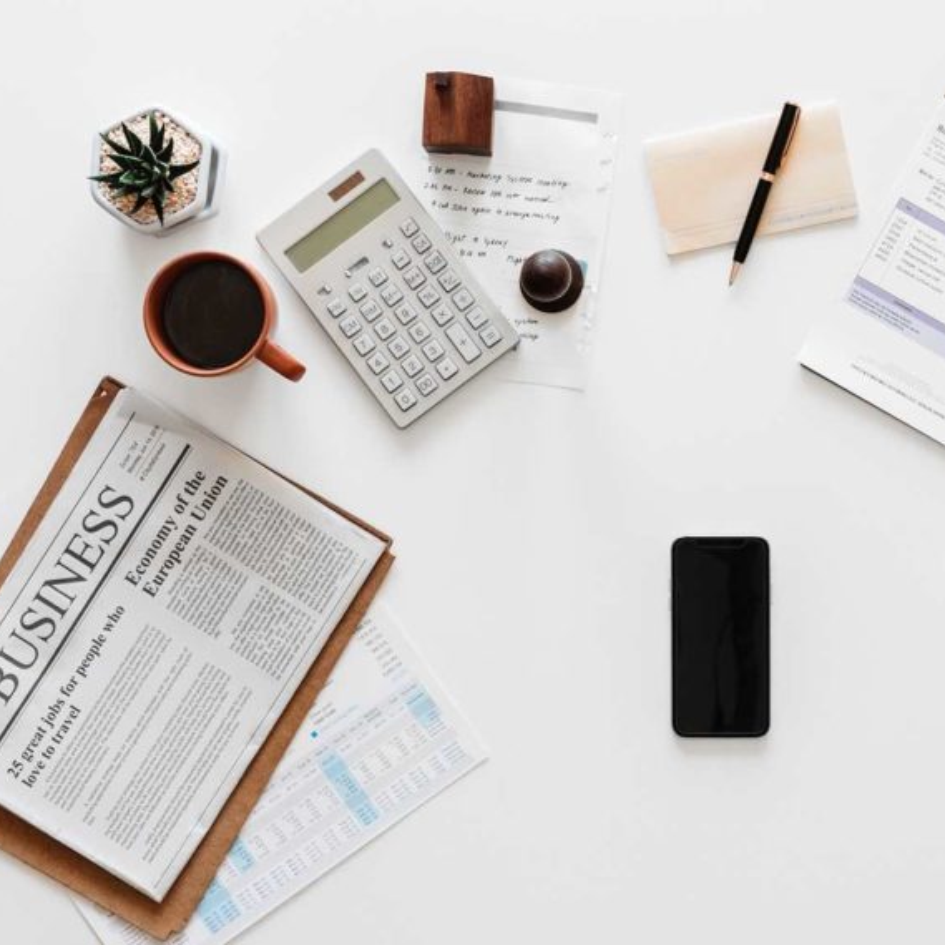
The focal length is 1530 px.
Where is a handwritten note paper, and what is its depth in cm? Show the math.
Location: (533, 215)
Opposite edges: (533, 82), (533, 381)
Apparent size = 381 − 82 = 299 px
True size ≈ 21.2 cm
Depth = focal length × true size / apparent size = 1530 × 21.2 / 299 = 108.5 cm
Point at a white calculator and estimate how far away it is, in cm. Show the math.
Location: (389, 288)
Opposite edges: (314, 193), (460, 382)
Apparent size = √((460 − 314)² + (382 − 193)²) = 239 px
True size ≈ 16.8 cm
Depth = focal length × true size / apparent size = 1530 × 16.8 / 239 = 107.5 cm
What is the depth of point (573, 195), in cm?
108.3
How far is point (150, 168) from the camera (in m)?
1.03
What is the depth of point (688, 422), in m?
1.08
